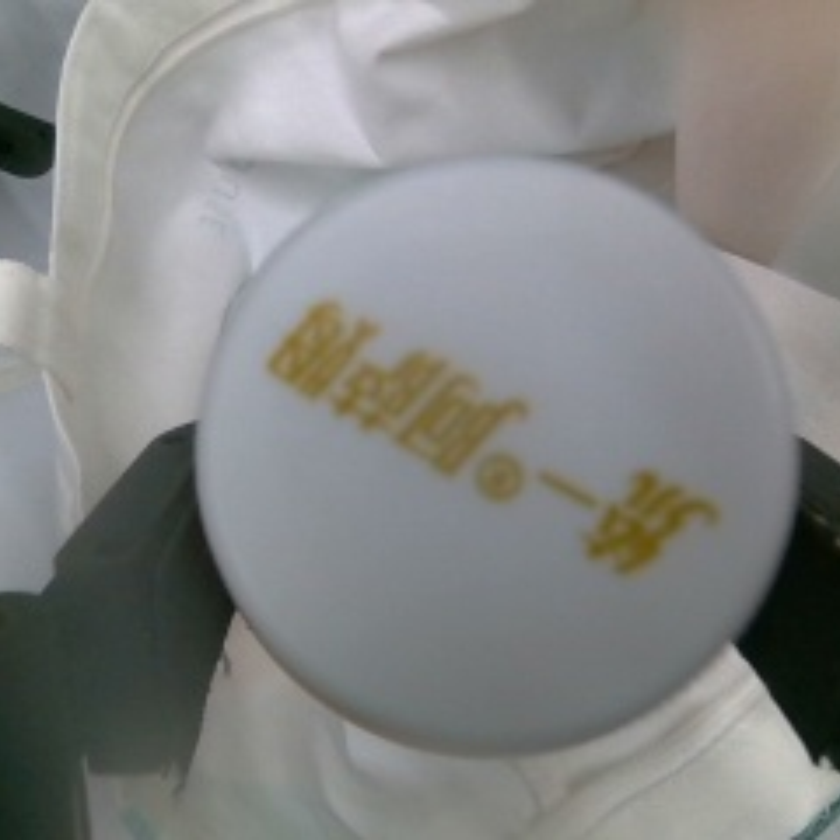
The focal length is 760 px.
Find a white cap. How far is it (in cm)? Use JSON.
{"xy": [498, 432], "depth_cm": 7.1}
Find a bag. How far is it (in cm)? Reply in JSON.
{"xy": [834, 124], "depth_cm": 19.4}
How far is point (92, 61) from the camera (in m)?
0.218
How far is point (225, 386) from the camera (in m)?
0.073
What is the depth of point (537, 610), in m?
0.068
